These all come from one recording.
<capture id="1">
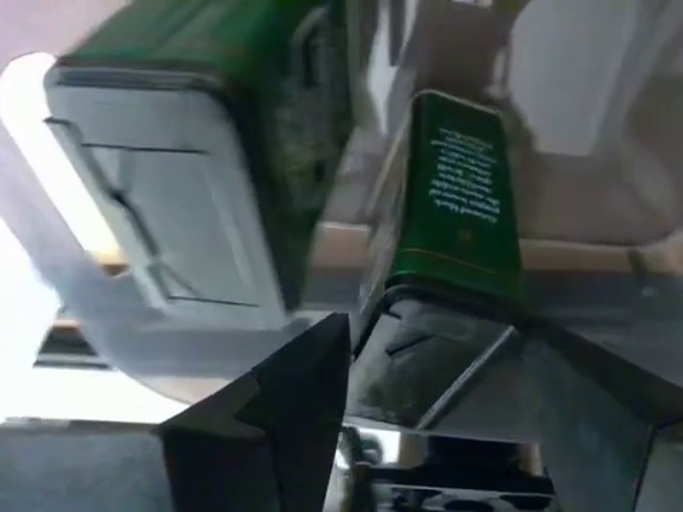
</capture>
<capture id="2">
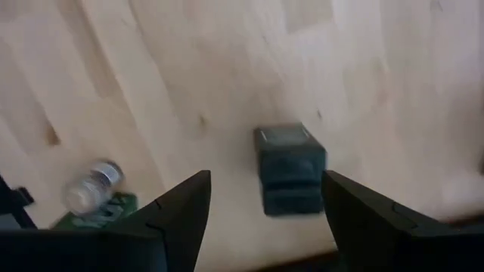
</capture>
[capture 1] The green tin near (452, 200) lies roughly 34 mm from the fingertips.
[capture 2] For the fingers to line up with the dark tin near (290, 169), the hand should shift 29 mm to the right.
